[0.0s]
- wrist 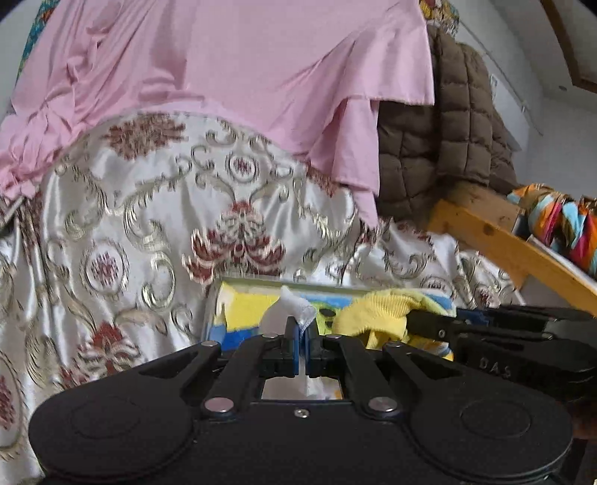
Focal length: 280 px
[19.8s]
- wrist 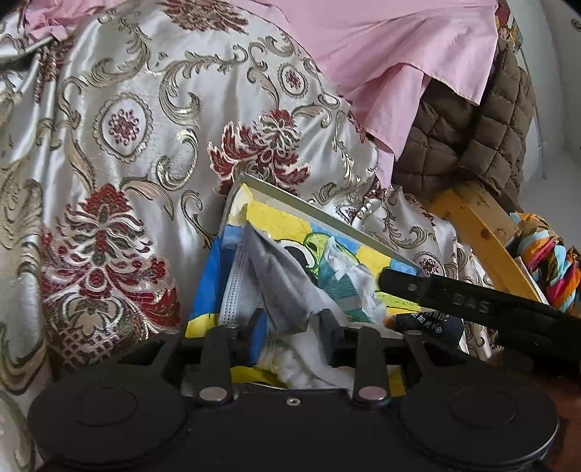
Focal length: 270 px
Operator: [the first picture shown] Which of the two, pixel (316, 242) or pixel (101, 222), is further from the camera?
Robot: pixel (316, 242)
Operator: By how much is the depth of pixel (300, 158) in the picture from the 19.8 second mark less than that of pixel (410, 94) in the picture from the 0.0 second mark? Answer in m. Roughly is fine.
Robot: 0.21
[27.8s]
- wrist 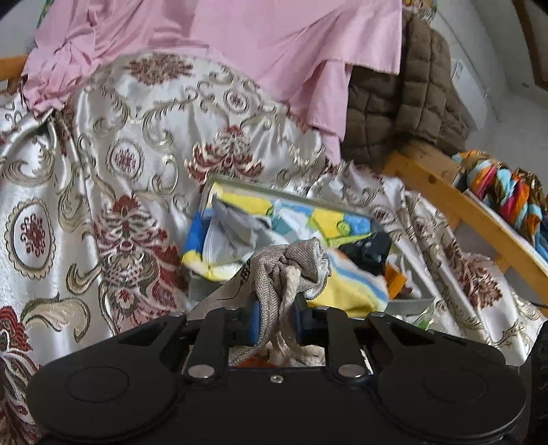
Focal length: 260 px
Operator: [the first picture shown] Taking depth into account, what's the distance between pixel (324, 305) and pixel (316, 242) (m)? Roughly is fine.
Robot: 0.13
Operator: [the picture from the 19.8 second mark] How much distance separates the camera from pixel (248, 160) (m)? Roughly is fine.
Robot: 0.36
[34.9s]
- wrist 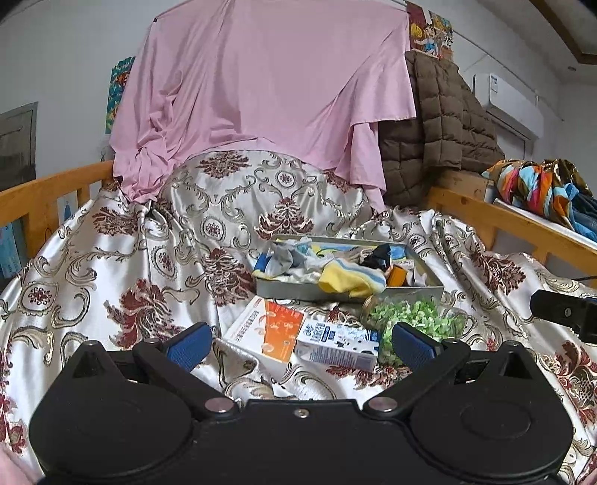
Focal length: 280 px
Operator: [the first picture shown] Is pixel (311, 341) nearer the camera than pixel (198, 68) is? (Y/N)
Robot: Y.
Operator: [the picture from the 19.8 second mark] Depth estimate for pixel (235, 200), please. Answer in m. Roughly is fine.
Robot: 0.30
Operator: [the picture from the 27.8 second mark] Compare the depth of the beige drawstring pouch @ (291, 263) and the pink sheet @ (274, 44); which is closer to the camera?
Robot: beige drawstring pouch
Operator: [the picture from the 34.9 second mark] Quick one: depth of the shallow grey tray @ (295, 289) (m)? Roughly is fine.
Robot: 0.48
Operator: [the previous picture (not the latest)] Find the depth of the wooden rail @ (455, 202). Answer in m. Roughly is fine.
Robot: 0.56
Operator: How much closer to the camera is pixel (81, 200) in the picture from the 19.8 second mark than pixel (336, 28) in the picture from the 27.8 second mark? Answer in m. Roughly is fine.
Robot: 0.48
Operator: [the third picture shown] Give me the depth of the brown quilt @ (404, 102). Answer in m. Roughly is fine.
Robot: 0.64
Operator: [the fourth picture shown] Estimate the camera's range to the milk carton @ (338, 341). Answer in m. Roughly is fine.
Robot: 0.36
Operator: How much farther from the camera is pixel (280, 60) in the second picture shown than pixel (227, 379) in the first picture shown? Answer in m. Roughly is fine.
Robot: 0.31
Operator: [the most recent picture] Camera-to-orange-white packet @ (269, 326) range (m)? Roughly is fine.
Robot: 0.33
